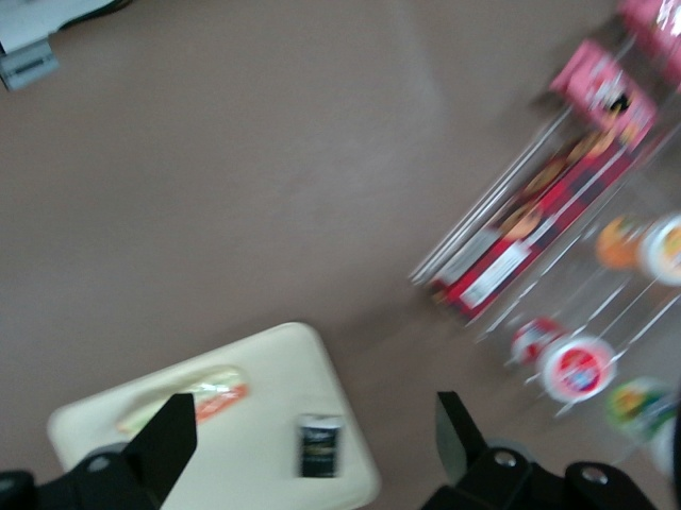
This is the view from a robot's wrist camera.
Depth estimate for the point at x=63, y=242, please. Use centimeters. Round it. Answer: 53 cm.
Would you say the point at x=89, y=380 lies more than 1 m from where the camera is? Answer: Nope.
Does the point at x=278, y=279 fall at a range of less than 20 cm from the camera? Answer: Nope.
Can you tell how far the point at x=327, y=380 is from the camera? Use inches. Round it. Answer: 21 in.
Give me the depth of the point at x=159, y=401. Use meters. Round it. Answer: 0.54 m.
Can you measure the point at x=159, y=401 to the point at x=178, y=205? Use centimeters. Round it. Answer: 26 cm.
